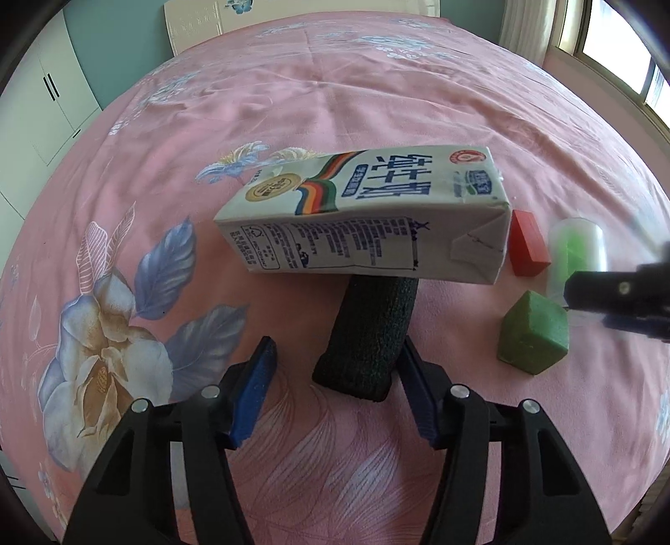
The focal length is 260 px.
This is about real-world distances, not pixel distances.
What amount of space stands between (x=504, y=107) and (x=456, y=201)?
31.9 cm

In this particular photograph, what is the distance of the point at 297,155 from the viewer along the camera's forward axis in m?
0.177

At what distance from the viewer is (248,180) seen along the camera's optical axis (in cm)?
17.2

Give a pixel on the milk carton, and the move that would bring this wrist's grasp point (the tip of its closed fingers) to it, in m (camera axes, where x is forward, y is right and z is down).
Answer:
(364, 214), offset (-0.049, 0.009, -0.056)

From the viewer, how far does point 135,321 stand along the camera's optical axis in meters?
0.128

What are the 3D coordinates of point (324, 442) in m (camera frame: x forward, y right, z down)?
(0.097, -0.006, 0.072)

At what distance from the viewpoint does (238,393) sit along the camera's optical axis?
75 millimetres

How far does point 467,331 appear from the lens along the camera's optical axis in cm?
11.9

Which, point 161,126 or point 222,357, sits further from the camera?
point 161,126

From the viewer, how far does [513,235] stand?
5.39 inches

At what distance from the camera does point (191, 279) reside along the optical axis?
0.460 feet

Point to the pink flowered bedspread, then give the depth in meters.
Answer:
[335, 84], 0.263 meters

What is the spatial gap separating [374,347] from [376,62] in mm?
436

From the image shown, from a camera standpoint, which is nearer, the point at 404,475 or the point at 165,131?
the point at 404,475

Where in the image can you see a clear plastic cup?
(580, 252)

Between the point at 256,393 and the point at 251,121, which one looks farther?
the point at 251,121

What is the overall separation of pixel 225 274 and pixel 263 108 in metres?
0.215

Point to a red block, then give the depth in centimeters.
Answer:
(529, 250), 12.4 centimeters

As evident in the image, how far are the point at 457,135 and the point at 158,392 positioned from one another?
12.04 inches

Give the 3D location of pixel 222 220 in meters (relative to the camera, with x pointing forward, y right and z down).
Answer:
(0.105, -0.052, -0.026)

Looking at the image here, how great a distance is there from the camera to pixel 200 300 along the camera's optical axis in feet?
0.441

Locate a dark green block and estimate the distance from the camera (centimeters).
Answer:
(533, 338), 9.1 centimeters
